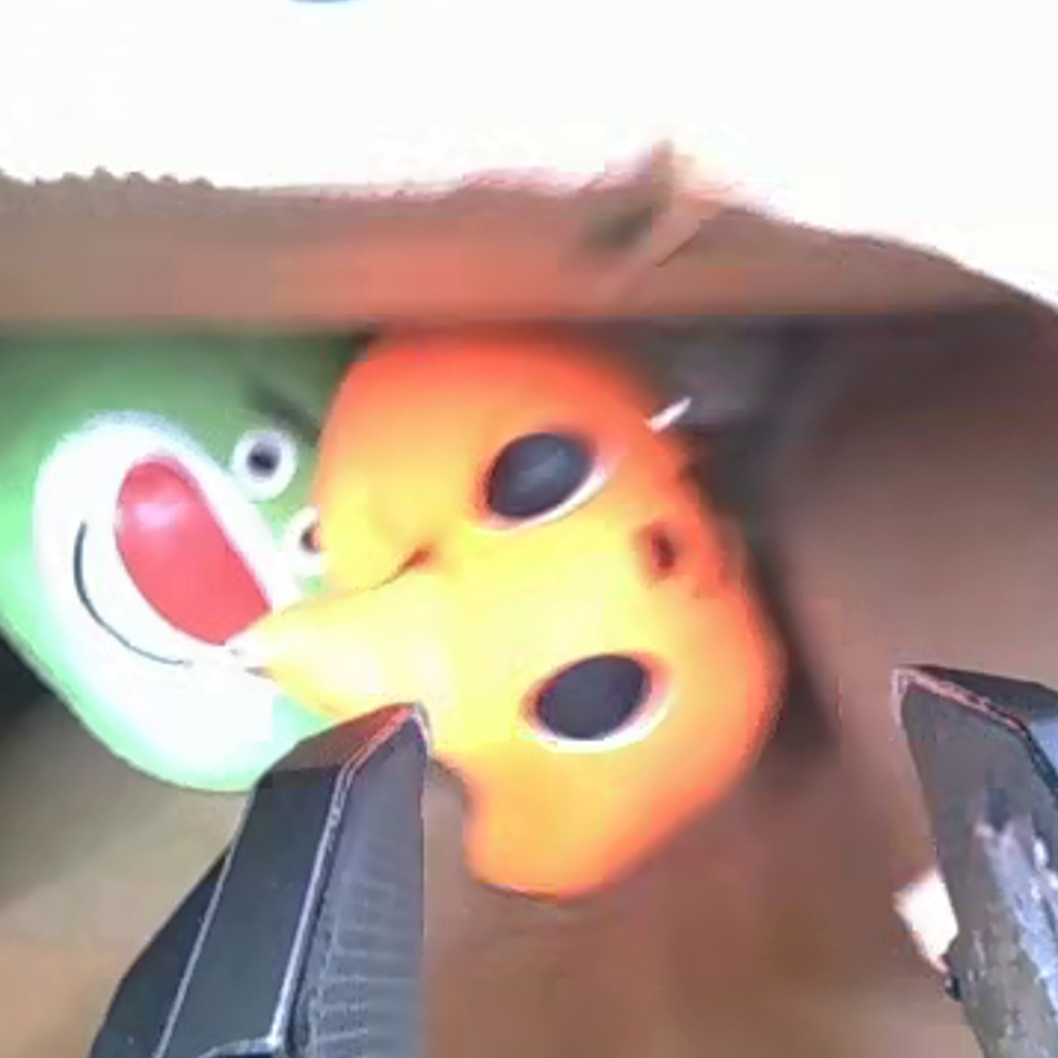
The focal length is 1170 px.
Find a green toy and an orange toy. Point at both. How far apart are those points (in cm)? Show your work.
Green toy: pixel (114, 481), depth ≈ 17.4 cm
Orange toy: pixel (534, 570), depth ≈ 16.8 cm
Gap in the image plane ≈ 6.4 cm
Depth gap = 17.4 - 16.8 = 0.6 cm
Straight-line distance = √(gap in the image plane² + depth gap²) = √(6.4² + 0.6²) = 6.4 cm
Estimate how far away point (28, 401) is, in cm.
17.3
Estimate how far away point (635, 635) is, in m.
0.17
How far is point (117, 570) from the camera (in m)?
0.18
